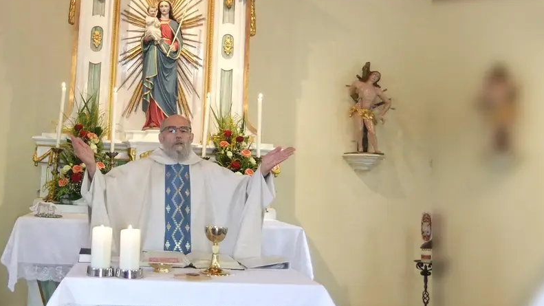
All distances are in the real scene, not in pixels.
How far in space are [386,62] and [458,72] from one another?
10640 millimetres

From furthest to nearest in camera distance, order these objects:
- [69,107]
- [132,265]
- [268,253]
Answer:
[69,107] → [268,253] → [132,265]

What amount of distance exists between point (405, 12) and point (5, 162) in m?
6.06

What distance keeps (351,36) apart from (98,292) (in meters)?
7.62

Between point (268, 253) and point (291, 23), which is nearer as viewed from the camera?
point (268, 253)

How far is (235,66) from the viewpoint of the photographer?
8752mm

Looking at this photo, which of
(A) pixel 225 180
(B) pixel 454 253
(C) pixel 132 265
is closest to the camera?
(B) pixel 454 253

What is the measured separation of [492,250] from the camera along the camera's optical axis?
0.52 meters

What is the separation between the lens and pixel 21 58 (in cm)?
973

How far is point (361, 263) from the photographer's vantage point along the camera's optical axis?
10.8m

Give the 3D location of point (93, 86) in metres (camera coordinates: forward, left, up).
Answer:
(8.30, 2.00, 0.74)

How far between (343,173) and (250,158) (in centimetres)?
309

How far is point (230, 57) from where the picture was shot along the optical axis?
8.76 meters

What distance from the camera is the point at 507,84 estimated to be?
0.49 m

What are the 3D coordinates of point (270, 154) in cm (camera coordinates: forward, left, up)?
(536, 2, -1)

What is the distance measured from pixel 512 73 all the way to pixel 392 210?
1058cm

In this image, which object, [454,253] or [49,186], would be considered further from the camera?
[49,186]

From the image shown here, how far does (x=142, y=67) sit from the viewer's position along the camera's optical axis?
28.5 ft

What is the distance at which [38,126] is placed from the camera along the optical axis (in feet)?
32.0

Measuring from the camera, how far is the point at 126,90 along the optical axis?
873 centimetres

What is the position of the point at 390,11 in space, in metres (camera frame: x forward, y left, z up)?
(11.09, -1.69, 2.05)

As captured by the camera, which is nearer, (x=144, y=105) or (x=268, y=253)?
(x=268, y=253)

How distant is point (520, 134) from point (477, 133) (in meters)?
0.03
